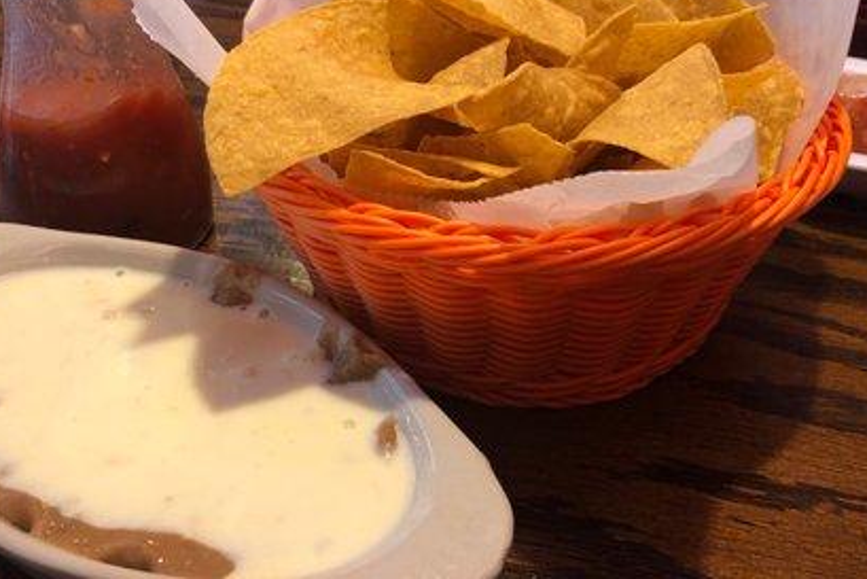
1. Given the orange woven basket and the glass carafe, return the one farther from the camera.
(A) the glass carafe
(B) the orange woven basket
(A)
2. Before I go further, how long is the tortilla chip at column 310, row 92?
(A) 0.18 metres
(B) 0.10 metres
(B)
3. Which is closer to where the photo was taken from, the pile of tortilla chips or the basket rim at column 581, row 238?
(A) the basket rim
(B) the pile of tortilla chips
(A)
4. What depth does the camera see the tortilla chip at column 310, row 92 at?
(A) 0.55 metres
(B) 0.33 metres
(A)
